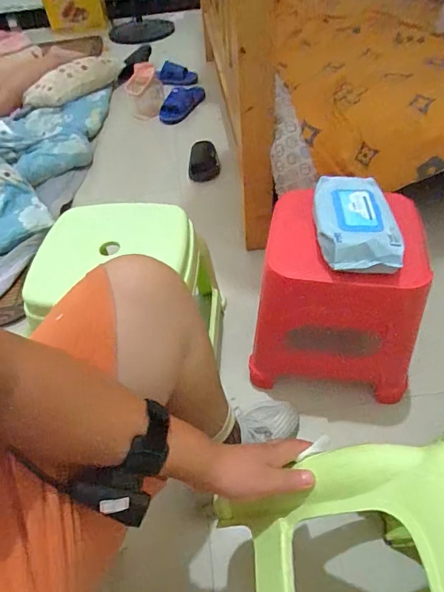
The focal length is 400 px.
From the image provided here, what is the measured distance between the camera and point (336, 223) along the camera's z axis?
23.62 inches

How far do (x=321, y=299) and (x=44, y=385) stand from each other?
1.439 ft

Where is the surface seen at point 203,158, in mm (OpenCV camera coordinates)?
(-71, -516, 1494)

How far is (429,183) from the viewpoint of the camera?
1083mm

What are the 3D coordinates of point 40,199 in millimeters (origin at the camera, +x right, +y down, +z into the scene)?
(-581, -309, 1276)

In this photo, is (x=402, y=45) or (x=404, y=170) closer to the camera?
(x=404, y=170)

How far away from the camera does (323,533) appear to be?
0.642 m

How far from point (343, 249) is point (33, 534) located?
19.06 inches

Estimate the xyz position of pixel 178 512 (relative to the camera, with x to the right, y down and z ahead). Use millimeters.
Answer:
(-71, 355, 652)

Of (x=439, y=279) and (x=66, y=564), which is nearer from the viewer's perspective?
(x=66, y=564)

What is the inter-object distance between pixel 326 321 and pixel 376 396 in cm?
22.7

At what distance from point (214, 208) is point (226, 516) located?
975 millimetres

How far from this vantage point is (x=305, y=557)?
633 millimetres

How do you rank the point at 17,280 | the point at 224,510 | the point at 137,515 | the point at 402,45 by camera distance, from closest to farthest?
the point at 137,515, the point at 224,510, the point at 17,280, the point at 402,45

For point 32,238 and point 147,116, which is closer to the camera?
point 32,238

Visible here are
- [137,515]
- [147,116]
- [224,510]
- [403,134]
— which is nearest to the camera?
[137,515]

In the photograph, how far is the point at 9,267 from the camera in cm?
108.7

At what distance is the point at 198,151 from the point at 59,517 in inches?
54.54

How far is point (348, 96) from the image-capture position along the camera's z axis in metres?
0.944

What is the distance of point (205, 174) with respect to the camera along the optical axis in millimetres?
1472

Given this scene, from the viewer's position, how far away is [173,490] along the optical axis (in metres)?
0.660

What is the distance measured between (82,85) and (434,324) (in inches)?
71.58

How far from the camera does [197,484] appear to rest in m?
0.374
